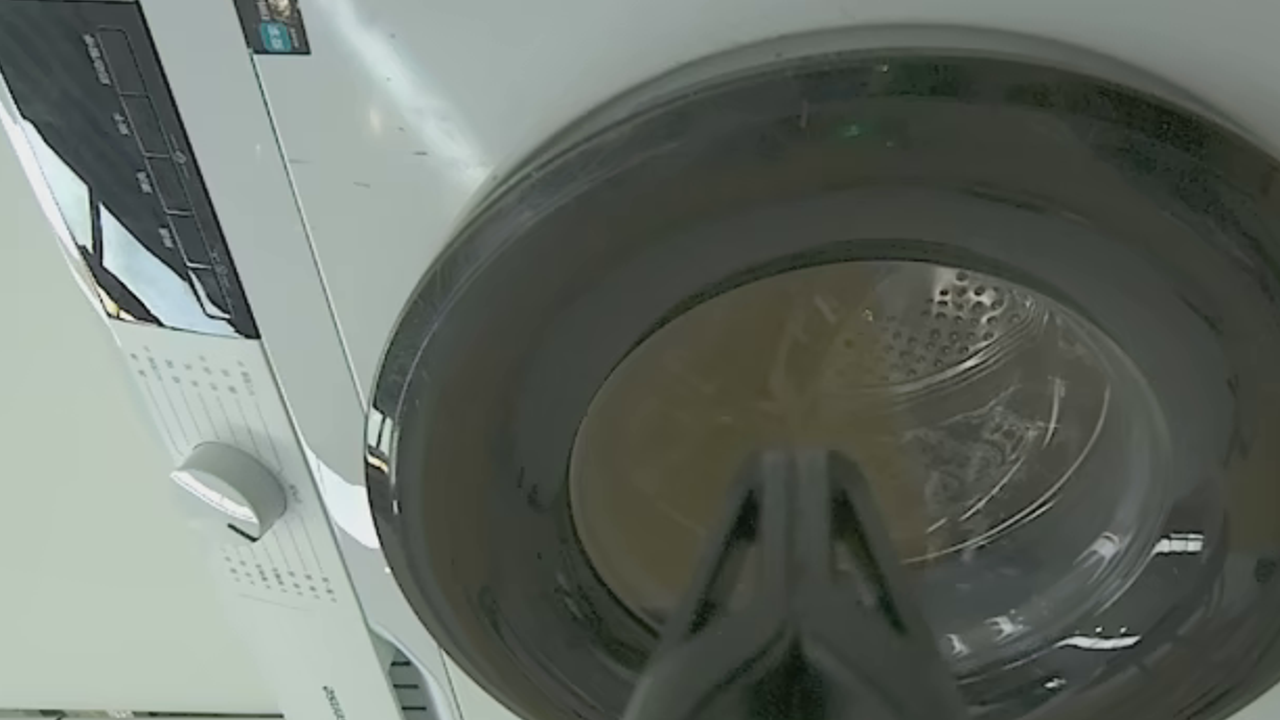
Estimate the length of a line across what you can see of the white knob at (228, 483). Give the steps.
True size ≈ 5.3 cm
Edges: (191, 453), (275, 522)
Size in pixels = √((275 - 191)² + (522 - 453)²) = 109 px
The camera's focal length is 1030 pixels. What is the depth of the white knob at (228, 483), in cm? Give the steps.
Distance = focal length × true size / size in pixels = 1030 × 5.3 / 109 = 50.1 cm
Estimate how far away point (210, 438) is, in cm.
52.4
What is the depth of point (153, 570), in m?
1.331
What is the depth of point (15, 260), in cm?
106.8
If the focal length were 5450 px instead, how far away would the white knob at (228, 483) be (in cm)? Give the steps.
Distance = focal length × true size / size in pixels = 5450 × 5.3 / 109 = 265.0 cm
